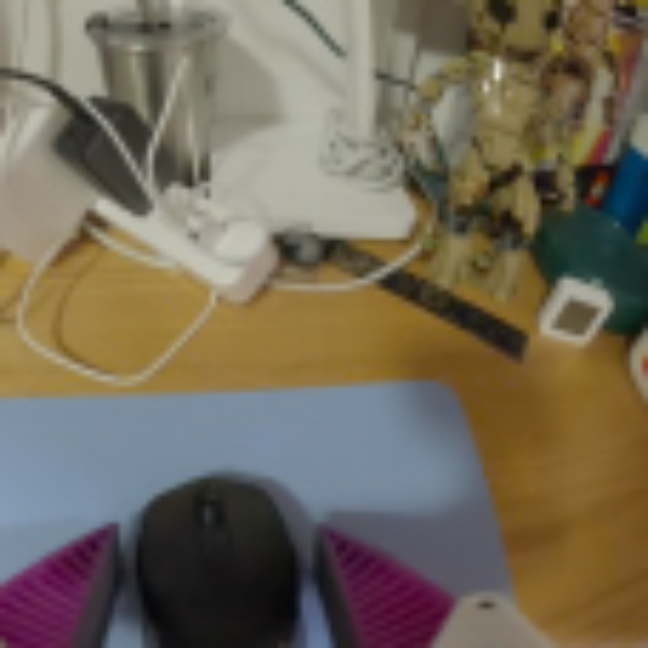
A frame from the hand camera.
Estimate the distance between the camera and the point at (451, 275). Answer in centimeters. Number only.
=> 32.2
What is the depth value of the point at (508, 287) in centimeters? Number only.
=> 32.3
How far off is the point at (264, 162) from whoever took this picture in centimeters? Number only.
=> 35.9
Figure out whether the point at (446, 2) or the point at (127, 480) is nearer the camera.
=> point at (127, 480)
